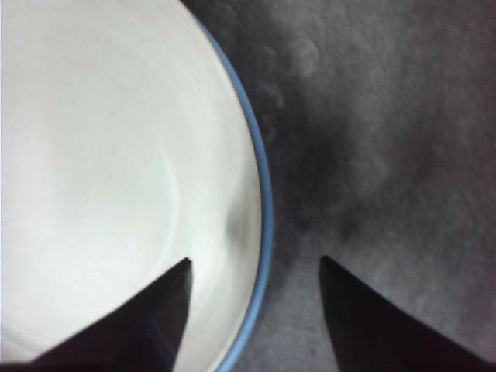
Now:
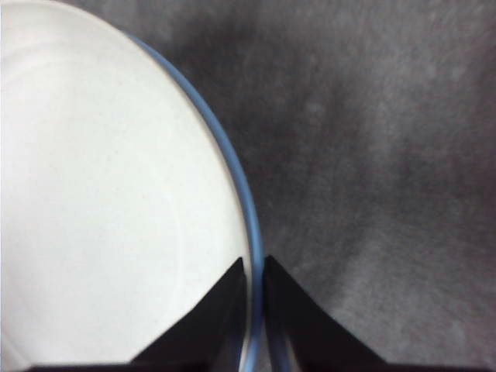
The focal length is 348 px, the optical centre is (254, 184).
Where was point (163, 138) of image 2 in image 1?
out of view
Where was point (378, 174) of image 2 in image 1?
out of view
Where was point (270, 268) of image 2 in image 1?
on the gripper
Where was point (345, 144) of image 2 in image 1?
out of view
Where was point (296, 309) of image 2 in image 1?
on the gripper
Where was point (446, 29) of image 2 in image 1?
out of view
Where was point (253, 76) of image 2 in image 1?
out of view
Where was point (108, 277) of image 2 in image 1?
out of view
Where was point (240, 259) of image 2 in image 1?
on the gripper
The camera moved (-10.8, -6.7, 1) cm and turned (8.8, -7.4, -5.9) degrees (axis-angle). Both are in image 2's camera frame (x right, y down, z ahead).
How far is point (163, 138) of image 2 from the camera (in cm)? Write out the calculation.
Same point in image 1: out of view, so can't triangulate
Estimated depth ~ 14.4 cm
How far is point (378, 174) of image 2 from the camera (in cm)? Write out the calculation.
Same point in image 1: out of view, so can't triangulate
Estimated depth ~ 17.2 cm
